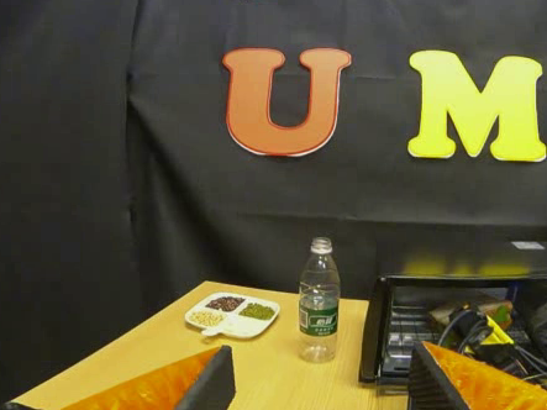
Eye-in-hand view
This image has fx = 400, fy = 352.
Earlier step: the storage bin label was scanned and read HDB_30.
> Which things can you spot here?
Bottle, divided dish, table, black oven-like box, cables, two letters, black cloth, gripper fingers
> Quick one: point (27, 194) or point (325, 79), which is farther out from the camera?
That would be point (325, 79).
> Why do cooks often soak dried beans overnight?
To soften them and shorten cooking time
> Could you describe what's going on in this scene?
A light wooden table stands in front of a black cloth backdrop decorated with large colorful letters. On it are a clear plastic bottle with a green label, a white divided dish holding what look like beans or grains, and a black oven-like box with cables in it. Two orange and black gripper fingers show at the bottom edge.
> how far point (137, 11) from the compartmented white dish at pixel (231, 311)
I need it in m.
Roughly 0.932 metres in a straight line.
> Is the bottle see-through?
Yes, it's clear.
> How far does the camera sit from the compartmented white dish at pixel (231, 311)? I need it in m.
Close to 0.726 metres.
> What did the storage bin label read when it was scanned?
The storage bin label read HDB_30.
